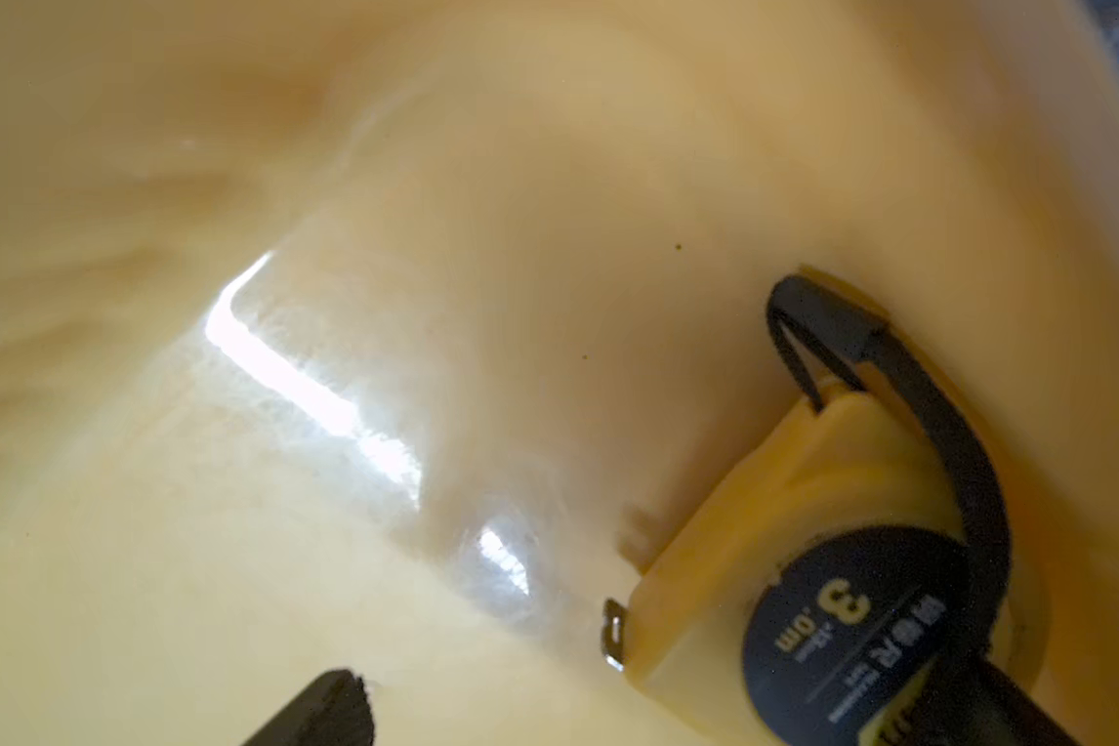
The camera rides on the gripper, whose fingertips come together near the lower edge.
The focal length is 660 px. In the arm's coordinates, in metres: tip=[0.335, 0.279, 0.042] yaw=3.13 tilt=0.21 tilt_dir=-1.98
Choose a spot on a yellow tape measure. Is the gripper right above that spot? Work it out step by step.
Yellow tape measure: pixel (833, 642)
Spot straight below the gripper: (652, 702)
Error right in the image ≈ 0.025 m
Error up in the image ≈ 0.011 m
Image right, in the arm's axes = (cos(yaw), sin(yaw)) = (cos(3.13), sin(3.13)) = (-1.000, 0.012)
Image up, in the arm's axes = (-sin(yaw), cos(yaw)) = (-0.012, -1.000)
Move = error right · image right + error up · image up = 0.025 · (-1.000, 0.012) + 0.011 · (-0.012, -1.000) = (-0.025, -0.011) m
Target = tip + move = (0.335, 0.279) + (-0.025, -0.011) = (0.310, 0.268) m
Length of the move = √((-0.025)² + (-0.011)²) = 0.027 m
Lined up (within 0.02 m)? 0.027 ≥ 0.02, so no
